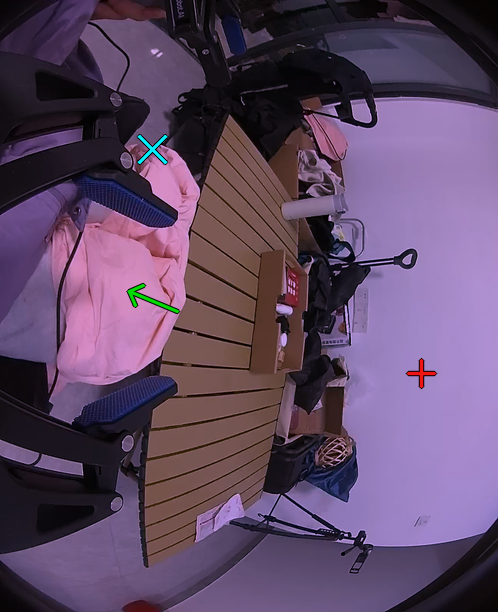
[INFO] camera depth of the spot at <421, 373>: 0.897 m
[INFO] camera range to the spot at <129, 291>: 0.251 m
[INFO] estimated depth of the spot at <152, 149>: 0.287 m
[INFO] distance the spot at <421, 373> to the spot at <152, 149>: 1.377 m
